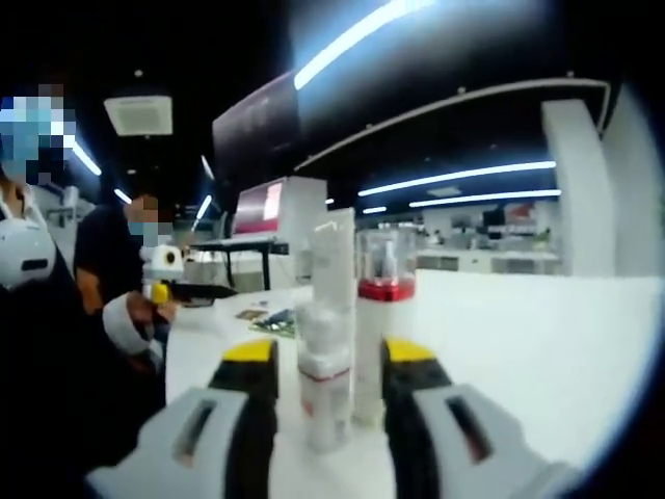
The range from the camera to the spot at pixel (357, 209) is 5.42 m.
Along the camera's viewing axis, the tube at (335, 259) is 0.18 m out.
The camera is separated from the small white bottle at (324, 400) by 0.10 m.
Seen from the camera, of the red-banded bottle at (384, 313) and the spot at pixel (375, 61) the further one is the spot at pixel (375, 61).
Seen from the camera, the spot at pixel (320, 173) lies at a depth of 5.26 m.
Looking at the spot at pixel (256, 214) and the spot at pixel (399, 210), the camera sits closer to the spot at pixel (256, 214).
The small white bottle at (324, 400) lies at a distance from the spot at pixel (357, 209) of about 5.46 m.
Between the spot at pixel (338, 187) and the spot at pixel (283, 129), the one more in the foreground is the spot at pixel (283, 129).
